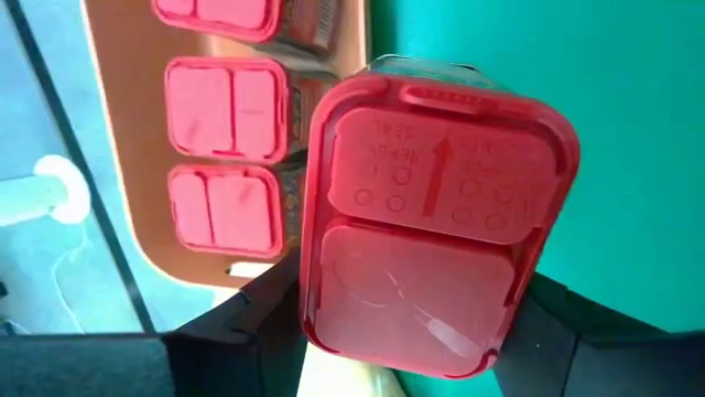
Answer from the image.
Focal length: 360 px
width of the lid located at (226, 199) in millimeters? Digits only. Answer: 39
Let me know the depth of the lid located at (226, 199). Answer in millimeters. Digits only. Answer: 155
